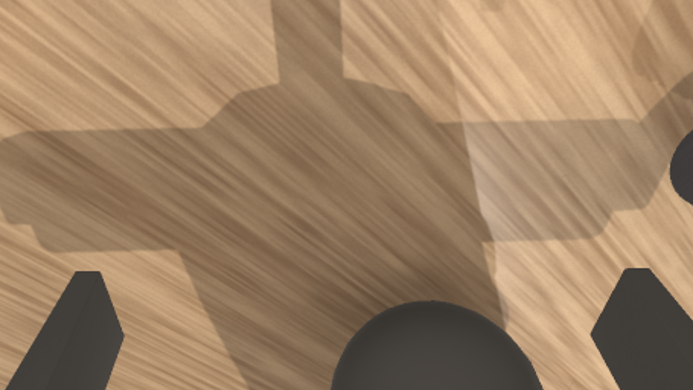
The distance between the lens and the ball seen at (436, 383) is 14.5cm.
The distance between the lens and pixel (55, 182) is 14.6cm.
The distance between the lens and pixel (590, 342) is 22.2cm.
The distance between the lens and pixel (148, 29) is 12.1cm.
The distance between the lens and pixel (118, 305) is 18.3cm.
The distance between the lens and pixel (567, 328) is 21.5cm.
